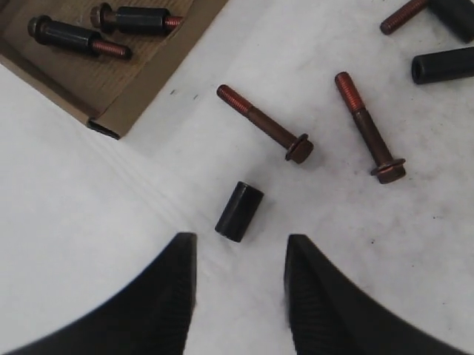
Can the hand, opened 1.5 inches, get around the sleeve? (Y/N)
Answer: Y
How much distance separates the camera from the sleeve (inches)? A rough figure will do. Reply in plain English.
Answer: The sleeve is at a depth of 9 inches.
